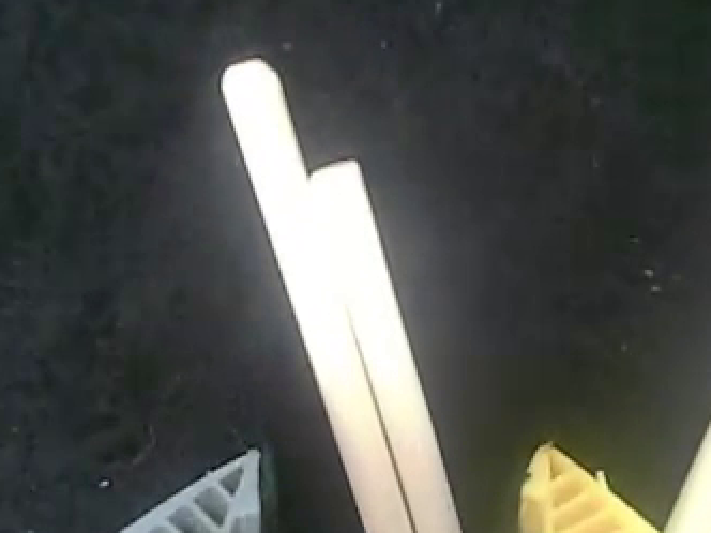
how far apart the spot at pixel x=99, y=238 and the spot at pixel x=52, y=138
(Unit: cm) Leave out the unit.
1.2
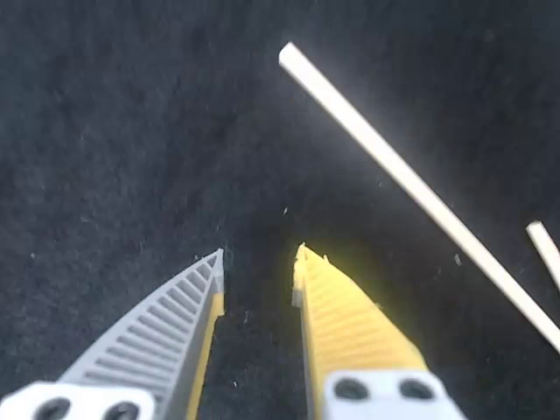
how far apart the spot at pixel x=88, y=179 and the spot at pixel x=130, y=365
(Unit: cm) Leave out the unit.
7.5
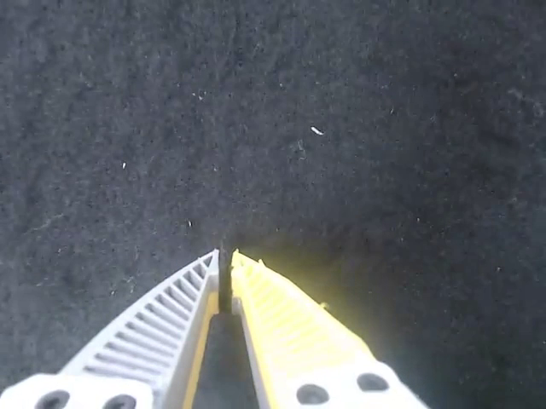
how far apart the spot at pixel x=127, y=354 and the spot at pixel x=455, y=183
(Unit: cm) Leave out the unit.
11.7
